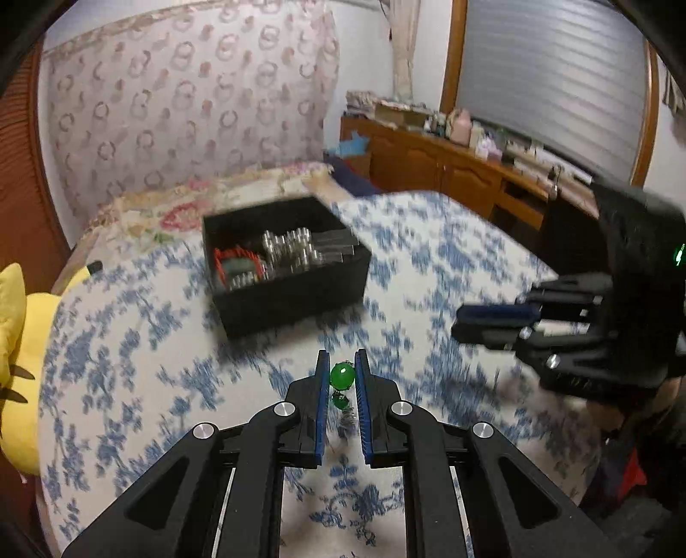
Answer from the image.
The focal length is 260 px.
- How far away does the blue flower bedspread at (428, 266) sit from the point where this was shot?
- Estimated at 29.8 centimeters.
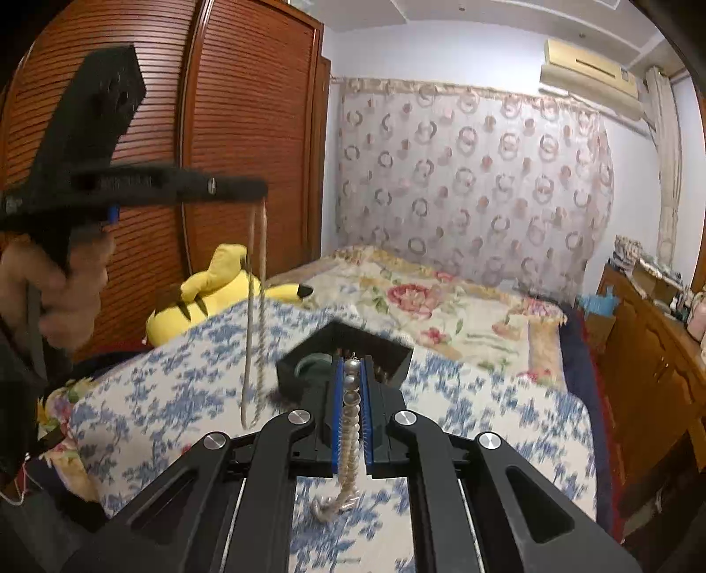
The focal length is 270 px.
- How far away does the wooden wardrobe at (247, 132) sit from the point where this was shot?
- Estimated at 89.9 centimeters.
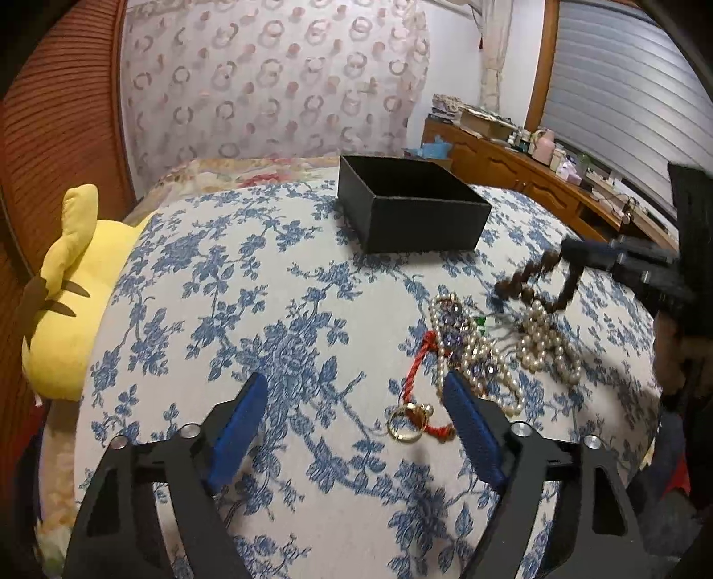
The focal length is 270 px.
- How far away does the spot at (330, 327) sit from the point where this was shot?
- Estimated at 18.4 centimeters.
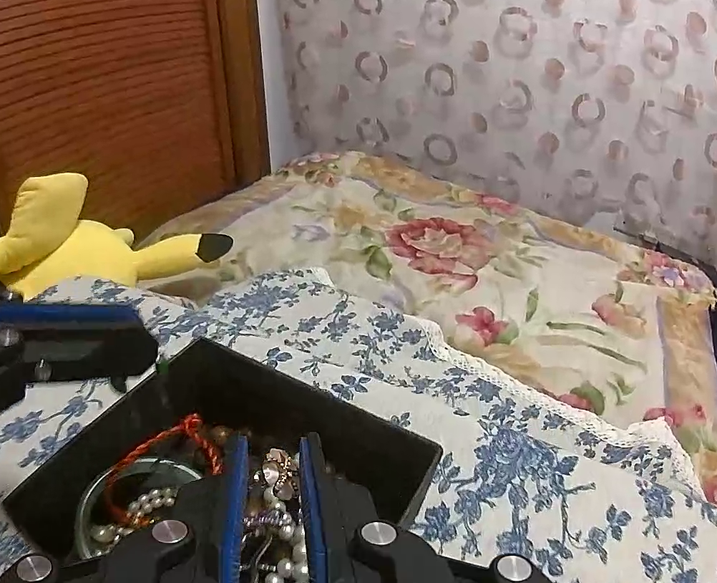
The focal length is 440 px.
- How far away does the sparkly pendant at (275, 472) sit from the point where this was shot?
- Estimated at 18.4 centimeters.
